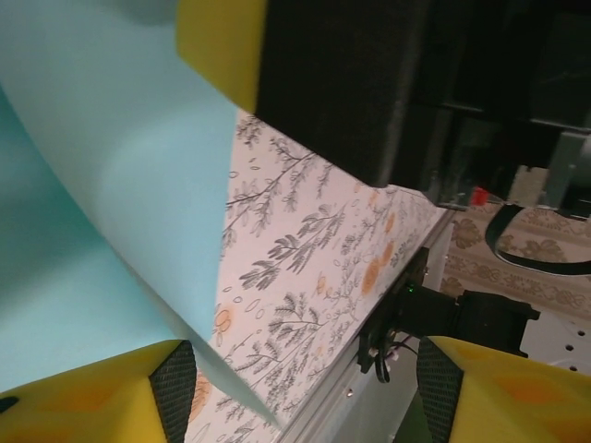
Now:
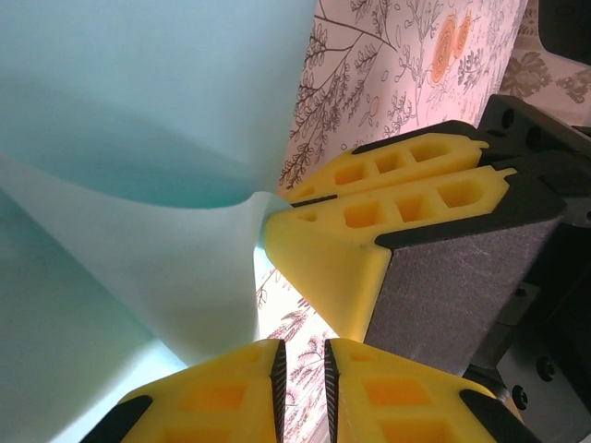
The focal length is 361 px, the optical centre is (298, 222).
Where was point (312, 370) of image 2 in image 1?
[293, 330]
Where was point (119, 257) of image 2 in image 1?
[108, 167]
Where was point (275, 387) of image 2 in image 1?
on the gripper
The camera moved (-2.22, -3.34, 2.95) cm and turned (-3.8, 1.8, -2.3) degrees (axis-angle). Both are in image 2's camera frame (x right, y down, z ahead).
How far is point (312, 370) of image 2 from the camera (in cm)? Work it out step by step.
Match in image 1: (293, 330)
Lens distortion: small
With the camera's turn undone = (293, 330) rotated by (3.8, -1.8, 2.3) degrees = (278, 304)
Parallax in y = 304 − 370 = -66 px
Pixels from centre = 304 − 222 = 82 px
Depth = (focal length × move down − pixels from centre × move ahead) ÷ parallax = (361 × (-3.34) − 82 × 2.95) ÷ (-66) = (-1205.74 − 241.9) ÷ (-66) = -1447.64 ÷ (-66) = 21.9 cm
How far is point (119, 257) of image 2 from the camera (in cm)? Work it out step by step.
Match in image 1: (108, 167)
Lens distortion: small
With the camera's turn undone = (108, 167) rotated by (3.8, -1.8, 2.3) degrees = (94, 133)
Parallax in y = 133 − 257 = -124 px
Pixels from centre = 133 − 222 = -89 px
Depth = (focal length × move down − pixels from centre × move ahead) ÷ parallax = (361 × (-3.34) − (-89) × 2.95) ÷ (-124) = (-1205.74 − (-262.55)) ÷ (-124) = -943.19 ÷ (-124) = 7.6 cm
